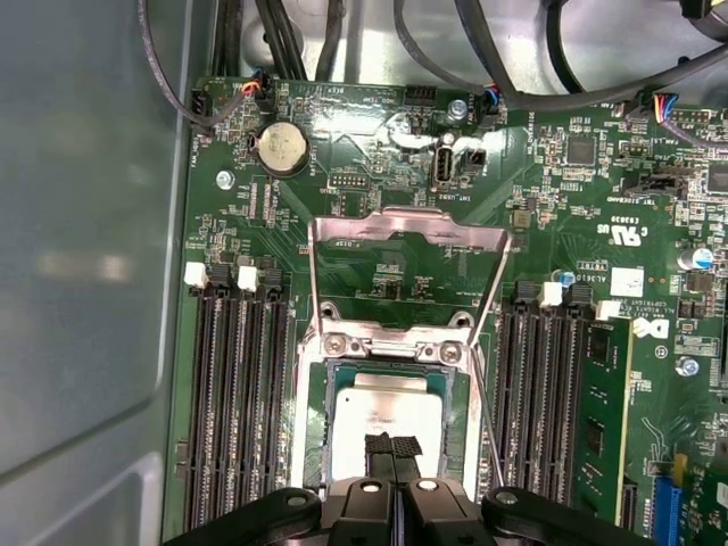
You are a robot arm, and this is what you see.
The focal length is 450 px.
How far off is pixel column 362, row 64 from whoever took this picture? about 202 mm
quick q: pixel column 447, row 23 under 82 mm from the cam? no
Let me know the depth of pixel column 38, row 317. about 113 mm
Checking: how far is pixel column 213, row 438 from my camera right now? about 185 mm
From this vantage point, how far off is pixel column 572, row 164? about 185 mm
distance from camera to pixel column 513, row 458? about 182 mm
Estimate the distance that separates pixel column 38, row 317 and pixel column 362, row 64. about 161 mm
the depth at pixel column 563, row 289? about 174 mm
